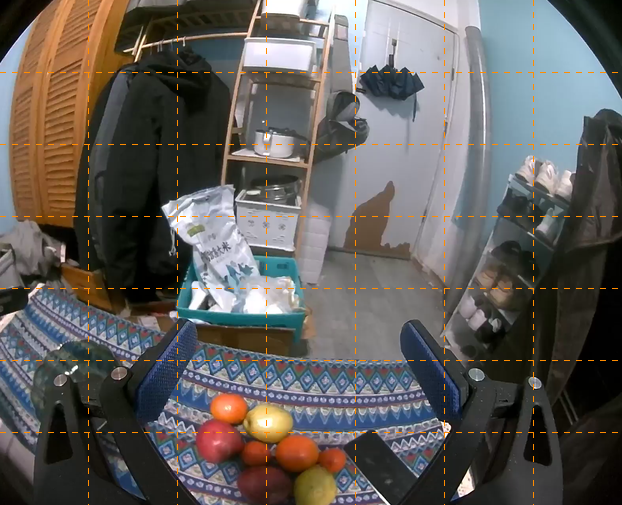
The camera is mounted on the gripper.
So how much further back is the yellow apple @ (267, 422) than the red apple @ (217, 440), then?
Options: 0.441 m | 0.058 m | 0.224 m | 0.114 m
0.058 m
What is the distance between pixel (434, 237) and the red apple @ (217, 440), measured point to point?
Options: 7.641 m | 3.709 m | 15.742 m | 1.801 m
1.801 m
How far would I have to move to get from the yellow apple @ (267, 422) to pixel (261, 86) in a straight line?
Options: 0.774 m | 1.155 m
1.155 m
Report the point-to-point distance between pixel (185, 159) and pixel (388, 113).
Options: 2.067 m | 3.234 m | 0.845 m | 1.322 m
1.322 m
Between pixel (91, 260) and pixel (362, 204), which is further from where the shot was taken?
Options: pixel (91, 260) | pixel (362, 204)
pixel (362, 204)
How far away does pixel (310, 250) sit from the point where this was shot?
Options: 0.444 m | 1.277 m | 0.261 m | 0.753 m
1.277 m
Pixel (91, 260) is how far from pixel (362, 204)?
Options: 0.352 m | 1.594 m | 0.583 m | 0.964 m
1.594 m
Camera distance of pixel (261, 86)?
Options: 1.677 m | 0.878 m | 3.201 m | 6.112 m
0.878 m
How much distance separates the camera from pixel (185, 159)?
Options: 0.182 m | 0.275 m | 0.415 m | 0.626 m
0.626 m
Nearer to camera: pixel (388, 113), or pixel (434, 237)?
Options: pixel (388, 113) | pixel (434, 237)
pixel (388, 113)
